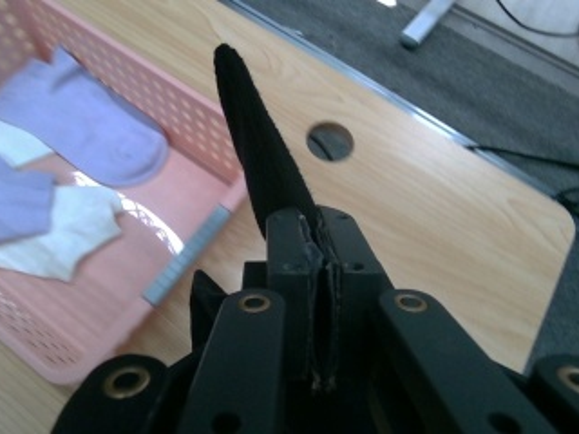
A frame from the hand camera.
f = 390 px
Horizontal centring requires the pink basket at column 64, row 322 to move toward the right.
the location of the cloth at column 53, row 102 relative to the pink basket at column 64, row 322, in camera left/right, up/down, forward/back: 0.05 metres left, 0.19 metres up and 0.07 metres forward
